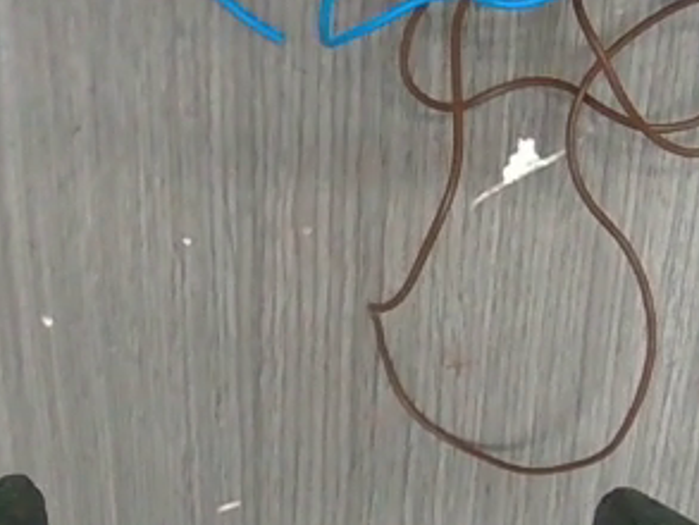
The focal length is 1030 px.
Input: Judge whether pixel (695,394) lies more than 48 cm away from the camera.
A: No B: Yes
Output: A
Input: What's the camera depth reading for pixel (323,51)?
A: 126.8 cm B: 23.6 cm C: 41.4 cm D: 72.4 cm
Output: B
Input: Range to pixel (297,249)?
A: 15.7 cm B: 25.2 cm C: 40.4 cm D: 9.8 cm
Output: B
Input: Camera distance of pixel (559,423)?
A: 11.9 cm B: 25.6 cm C: 17.5 cm D: 8.1 cm
Output: B
Input: Along the viewing direction, how far away is pixel (447,87)?
A: 7.7 cm B: 13.5 cm C: 23.5 cm
Output: C
Input: At what distance from the camera does pixel (113,106) appear?
A: 13.0 cm B: 3.6 cm C: 6.8 cm D: 24.7 cm
Output: D
Input: How far is pixel (113,106) located from pixel (323,51)?
A: 5.2 cm B: 10.4 cm
Output: A
